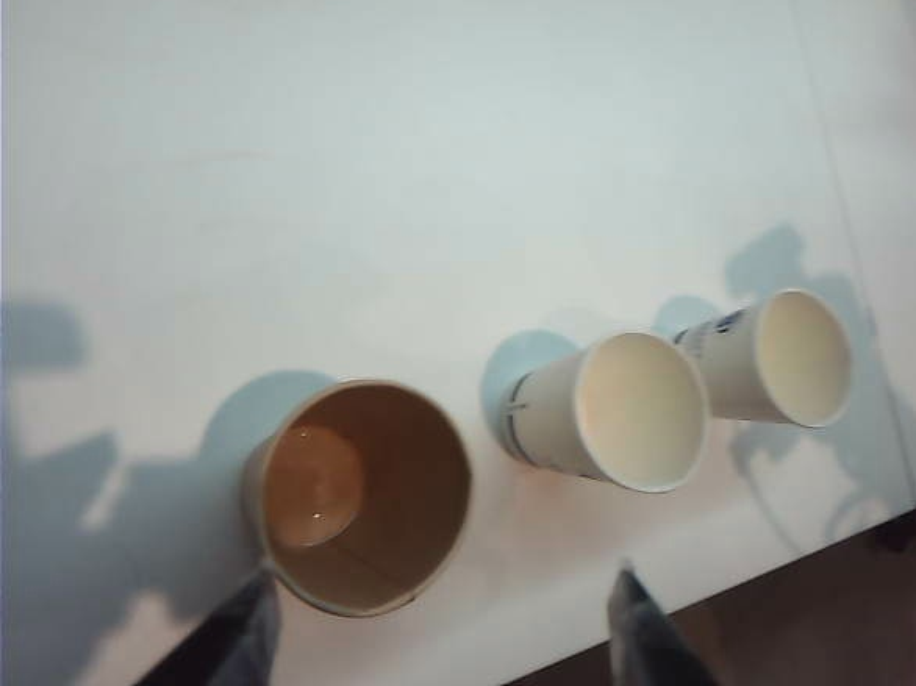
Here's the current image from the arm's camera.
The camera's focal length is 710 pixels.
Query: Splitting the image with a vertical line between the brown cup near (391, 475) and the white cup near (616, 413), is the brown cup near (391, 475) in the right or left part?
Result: left
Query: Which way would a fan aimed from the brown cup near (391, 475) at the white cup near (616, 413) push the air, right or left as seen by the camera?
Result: right
